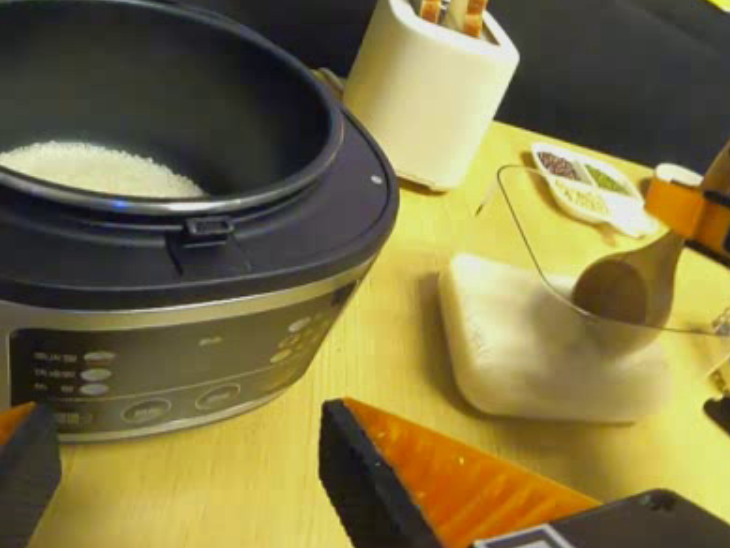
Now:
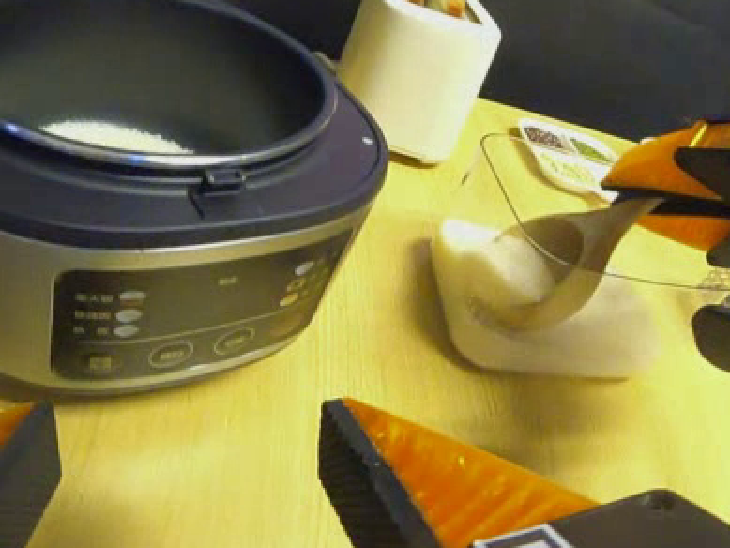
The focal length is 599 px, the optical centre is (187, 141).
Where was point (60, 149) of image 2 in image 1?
[25, 190]
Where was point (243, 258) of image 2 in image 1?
[226, 317]
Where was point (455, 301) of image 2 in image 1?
[461, 343]
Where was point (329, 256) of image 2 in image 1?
[327, 310]
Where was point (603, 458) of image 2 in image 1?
hidden
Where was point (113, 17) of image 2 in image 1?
[102, 31]
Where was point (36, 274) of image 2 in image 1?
out of view
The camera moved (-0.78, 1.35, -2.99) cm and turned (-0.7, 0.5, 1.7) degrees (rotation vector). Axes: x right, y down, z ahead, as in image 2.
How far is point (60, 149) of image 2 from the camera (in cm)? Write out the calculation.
In image 1: (25, 190)
Lens distortion: too large to triangulate
Depth by eye ~ 21.7 cm
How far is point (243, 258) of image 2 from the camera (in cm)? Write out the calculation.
In image 1: (226, 317)
Lens distortion: too large to triangulate
Depth by eye ~ 22.2 cm
